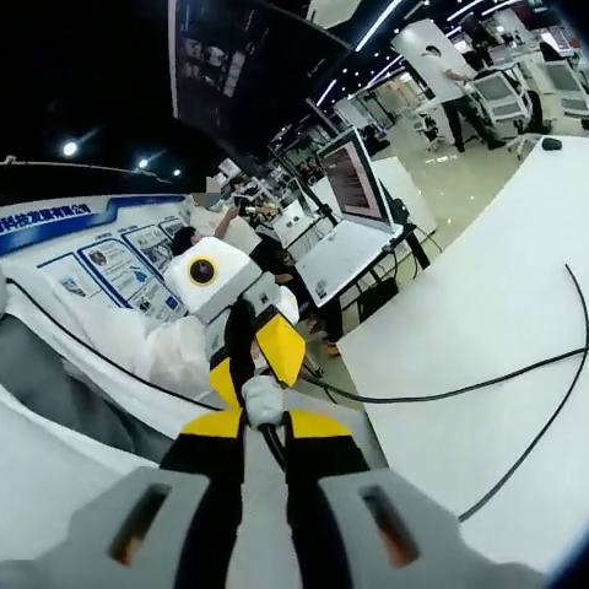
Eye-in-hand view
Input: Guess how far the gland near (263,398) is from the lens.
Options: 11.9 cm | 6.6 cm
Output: 11.9 cm
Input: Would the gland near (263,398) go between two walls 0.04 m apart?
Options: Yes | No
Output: Yes
